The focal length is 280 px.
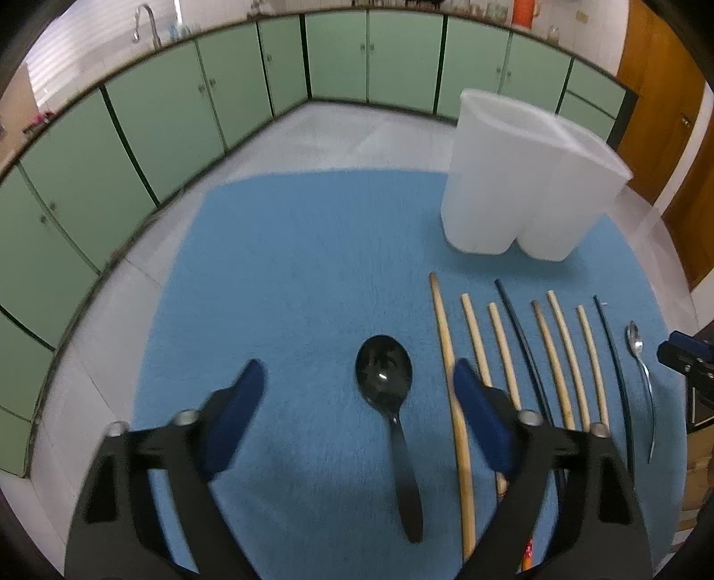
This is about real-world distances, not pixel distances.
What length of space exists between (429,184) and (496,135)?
0.149 m

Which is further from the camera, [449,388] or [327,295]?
[327,295]

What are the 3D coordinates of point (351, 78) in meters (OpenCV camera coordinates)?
(-0.048, -1.437, 1.429)

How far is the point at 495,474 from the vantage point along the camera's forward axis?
0.429 feet

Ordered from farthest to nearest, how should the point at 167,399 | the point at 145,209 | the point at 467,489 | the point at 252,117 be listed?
1. the point at 252,117
2. the point at 145,209
3. the point at 167,399
4. the point at 467,489

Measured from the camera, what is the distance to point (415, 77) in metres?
1.272

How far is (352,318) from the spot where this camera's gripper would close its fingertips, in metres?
0.065

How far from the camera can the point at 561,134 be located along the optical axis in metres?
0.132

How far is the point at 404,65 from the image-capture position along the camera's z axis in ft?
4.027

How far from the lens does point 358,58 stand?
1.277 m

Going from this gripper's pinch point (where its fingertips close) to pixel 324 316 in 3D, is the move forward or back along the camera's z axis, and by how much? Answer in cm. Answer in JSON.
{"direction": "forward", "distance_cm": 6.4}

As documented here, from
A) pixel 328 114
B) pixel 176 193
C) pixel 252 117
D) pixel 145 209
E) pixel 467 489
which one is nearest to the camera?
pixel 467 489

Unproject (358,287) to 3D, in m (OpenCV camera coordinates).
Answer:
(0.000, -0.004, 0.207)

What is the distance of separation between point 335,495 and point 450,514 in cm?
7.2

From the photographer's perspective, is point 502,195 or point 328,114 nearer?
point 502,195

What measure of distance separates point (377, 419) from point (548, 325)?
0.510 ft

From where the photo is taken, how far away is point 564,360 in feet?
0.552

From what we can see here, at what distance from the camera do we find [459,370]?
0.343ft

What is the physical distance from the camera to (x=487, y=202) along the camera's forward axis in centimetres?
17.3

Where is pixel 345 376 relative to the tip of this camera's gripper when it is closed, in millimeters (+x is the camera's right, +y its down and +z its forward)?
(-8, 19, 41)

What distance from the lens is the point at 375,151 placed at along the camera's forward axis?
1238mm

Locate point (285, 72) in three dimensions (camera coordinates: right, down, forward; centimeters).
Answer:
(-47.4, -142.0, 129.1)

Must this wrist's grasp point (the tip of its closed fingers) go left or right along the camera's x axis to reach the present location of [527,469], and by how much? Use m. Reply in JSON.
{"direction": "right", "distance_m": 0.043}

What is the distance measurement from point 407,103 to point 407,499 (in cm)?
191.2

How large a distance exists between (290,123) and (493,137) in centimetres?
175.5

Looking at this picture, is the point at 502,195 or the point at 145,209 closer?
the point at 502,195

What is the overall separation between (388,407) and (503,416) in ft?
0.291
